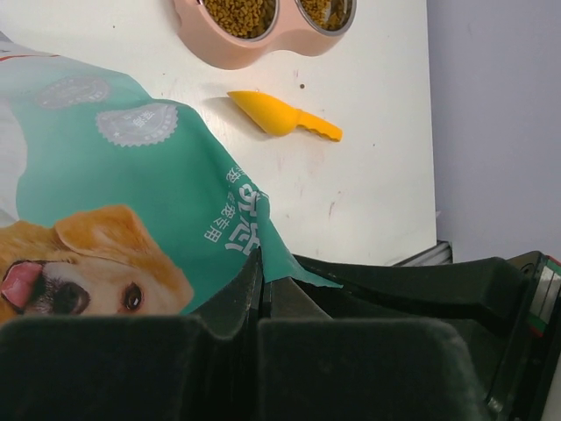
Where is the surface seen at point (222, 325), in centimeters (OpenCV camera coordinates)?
(-1.3, 2.3, 7.2)

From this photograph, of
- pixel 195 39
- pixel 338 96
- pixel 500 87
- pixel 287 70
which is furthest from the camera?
pixel 500 87

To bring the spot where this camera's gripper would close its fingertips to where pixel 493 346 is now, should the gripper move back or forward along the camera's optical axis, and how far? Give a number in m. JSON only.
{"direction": "back", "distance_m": 0.045}

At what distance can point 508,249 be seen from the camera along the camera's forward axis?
0.765m

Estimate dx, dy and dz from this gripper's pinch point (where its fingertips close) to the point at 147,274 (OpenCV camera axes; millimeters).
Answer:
(-68, 14, 40)

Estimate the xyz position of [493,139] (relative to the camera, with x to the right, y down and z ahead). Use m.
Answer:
(0.454, -0.163, 0.734)

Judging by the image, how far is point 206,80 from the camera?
0.462m

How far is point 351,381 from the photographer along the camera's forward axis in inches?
1.19

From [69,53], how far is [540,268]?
0.450 m

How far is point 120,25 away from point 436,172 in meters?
0.740

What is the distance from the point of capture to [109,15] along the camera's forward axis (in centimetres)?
38.7

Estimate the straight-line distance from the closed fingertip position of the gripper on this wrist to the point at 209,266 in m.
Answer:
0.049

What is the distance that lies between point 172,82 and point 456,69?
2.094ft

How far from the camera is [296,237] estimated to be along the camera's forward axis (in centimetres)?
57.7

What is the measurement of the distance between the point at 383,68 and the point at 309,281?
0.638m

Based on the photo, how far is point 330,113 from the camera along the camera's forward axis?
0.601 meters

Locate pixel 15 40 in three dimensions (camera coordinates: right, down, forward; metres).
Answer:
(-0.267, -0.174, 0.340)

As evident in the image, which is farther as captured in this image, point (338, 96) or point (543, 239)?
point (543, 239)

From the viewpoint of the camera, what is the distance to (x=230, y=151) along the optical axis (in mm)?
492

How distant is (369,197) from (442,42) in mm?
413

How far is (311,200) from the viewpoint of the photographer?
59.2 cm

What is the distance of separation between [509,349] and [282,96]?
496mm

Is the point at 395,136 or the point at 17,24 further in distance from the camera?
the point at 395,136

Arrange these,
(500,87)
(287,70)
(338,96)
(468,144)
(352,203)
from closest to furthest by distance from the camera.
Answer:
(287,70), (338,96), (352,203), (500,87), (468,144)

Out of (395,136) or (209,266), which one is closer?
(209,266)

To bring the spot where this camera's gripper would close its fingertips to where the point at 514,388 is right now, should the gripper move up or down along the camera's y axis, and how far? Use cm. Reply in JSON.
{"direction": "down", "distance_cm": 3.3}

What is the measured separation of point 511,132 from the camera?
0.705m
